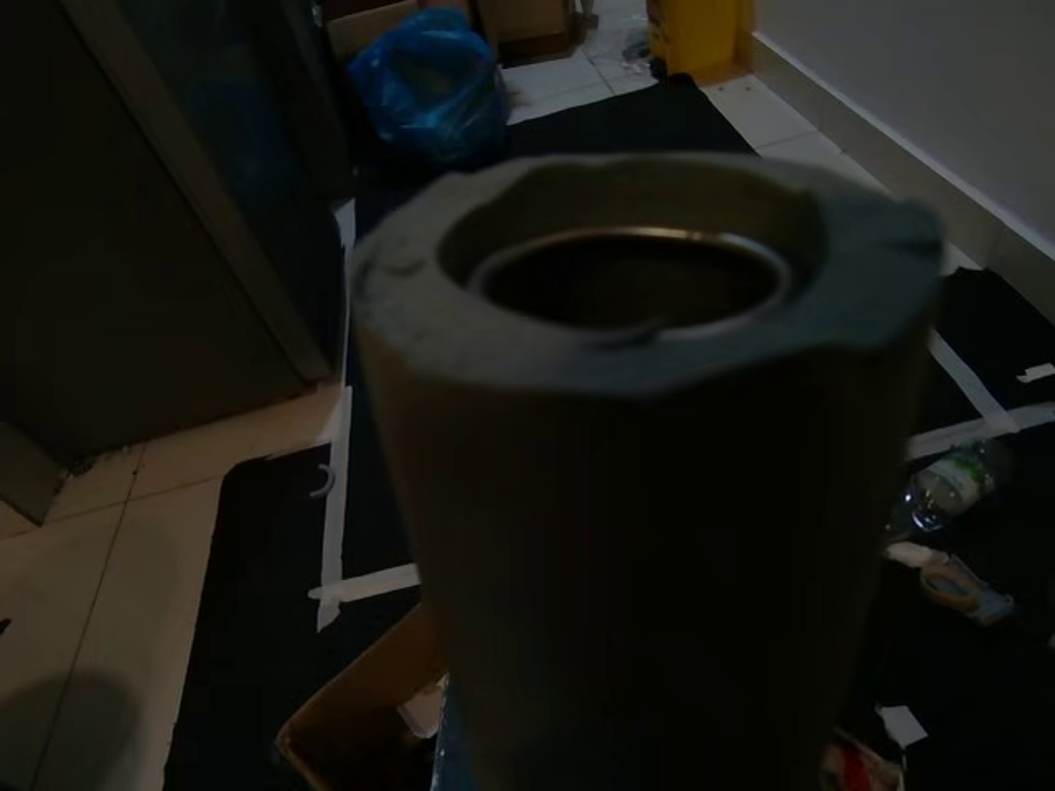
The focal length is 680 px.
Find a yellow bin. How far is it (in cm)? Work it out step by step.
Position in the image: (689, 32)
Endpoints: (650, 38), (736, 38)
Size in pixels = 736 - 650 = 86 px
Real size ≈ 18.1 cm
Distance = focal length · real size / size in pixels = 680 · 18.1 / 86 = 143.1 cm
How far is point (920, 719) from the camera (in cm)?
56.8
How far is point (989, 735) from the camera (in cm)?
55.3
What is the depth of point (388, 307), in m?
0.05
